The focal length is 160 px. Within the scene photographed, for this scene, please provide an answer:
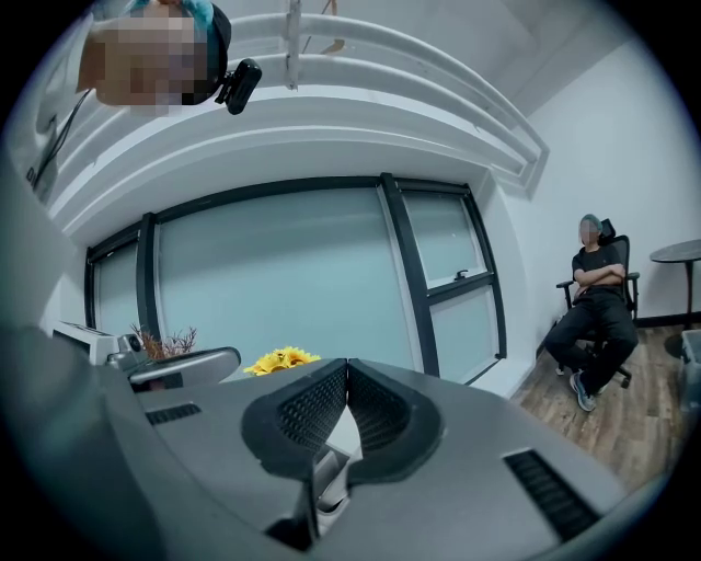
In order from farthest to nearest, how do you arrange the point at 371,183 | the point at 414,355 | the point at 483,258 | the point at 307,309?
1. the point at 483,258
2. the point at 371,183
3. the point at 414,355
4. the point at 307,309

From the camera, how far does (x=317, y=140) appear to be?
2.187ft

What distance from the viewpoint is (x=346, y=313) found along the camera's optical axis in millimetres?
926

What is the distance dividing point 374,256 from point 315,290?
41.0cm

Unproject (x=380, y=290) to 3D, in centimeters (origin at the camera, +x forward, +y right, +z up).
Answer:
(99.4, 18.3, -7.6)

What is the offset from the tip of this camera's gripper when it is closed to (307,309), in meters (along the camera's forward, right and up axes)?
(0.775, -0.230, -0.118)

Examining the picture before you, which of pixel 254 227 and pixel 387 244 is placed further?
pixel 387 244

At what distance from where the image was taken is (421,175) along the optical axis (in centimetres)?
111.1

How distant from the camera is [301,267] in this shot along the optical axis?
0.911m

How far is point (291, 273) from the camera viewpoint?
894mm

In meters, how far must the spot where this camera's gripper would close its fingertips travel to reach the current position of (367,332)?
0.876

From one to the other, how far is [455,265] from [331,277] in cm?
96.2

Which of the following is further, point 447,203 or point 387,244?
point 447,203

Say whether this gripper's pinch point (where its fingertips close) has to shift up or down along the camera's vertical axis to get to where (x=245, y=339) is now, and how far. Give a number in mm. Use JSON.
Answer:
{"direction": "down", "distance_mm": 276}

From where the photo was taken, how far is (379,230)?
1057 millimetres

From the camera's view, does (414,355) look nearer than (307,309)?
No

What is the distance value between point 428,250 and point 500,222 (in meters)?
0.741

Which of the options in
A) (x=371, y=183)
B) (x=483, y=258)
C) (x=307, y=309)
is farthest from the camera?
(x=483, y=258)

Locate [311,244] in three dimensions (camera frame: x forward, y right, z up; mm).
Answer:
(943, -227, 196)

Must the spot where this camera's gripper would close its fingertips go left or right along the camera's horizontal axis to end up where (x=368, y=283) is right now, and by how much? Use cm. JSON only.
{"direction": "right", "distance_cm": 11.5}

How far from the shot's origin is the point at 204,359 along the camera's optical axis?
0.357 ft

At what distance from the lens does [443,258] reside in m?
1.151

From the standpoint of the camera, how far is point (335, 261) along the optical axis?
960 millimetres

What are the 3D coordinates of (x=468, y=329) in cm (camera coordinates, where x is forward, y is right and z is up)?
(112.8, 93.9, -40.6)

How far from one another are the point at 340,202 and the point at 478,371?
1749 millimetres

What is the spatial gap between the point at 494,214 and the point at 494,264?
441 mm

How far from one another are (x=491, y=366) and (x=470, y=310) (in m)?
0.608
